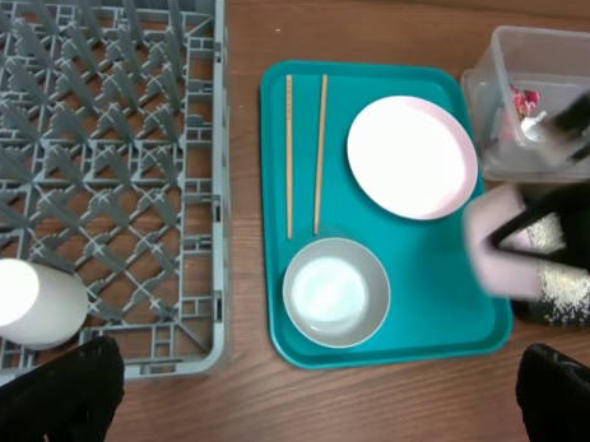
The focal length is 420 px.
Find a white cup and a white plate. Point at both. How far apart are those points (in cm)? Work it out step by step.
White cup: at (24, 301), depth ≈ 33.2 cm
White plate: at (410, 149), depth ≈ 58.2 cm
Difference across the image ≈ 39.9 cm
Depth difference = 58.2 − 33.2 = 25.0 cm
Distance = √(difference across the image² + depth difference²) = √(39.9² + 25.0²) = 47.1 cm
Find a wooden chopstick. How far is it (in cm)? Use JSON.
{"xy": [323, 119], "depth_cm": 57.4}
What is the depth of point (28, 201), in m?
0.454
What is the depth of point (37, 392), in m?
0.068
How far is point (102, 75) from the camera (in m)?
0.524
